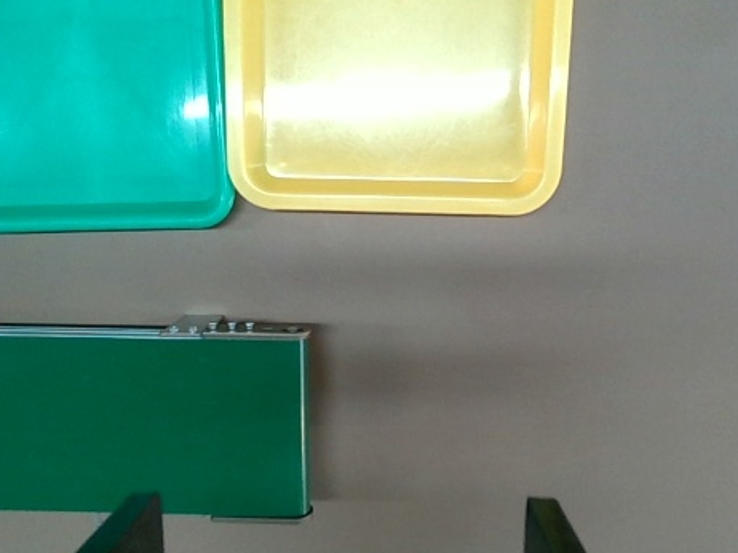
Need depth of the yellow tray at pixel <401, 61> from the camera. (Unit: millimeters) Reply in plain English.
Seen from the camera, the yellow tray at pixel <401, 61> lies at a depth of 502 millimeters.

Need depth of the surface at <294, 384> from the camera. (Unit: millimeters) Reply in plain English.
Seen from the camera, the surface at <294, 384> lies at a depth of 487 millimeters.

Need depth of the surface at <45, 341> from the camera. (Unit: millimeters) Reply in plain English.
Seen from the camera, the surface at <45, 341> lies at a depth of 488 millimeters.

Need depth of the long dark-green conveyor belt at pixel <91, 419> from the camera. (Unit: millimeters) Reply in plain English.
Seen from the camera, the long dark-green conveyor belt at pixel <91, 419> lies at a depth of 497 millimeters.

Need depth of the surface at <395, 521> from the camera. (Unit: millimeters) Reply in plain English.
Seen from the camera, the surface at <395, 521> lies at a depth of 573 millimeters.

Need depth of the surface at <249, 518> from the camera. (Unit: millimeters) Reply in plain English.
Seen from the camera, the surface at <249, 518> lies at a depth of 507 millimeters.

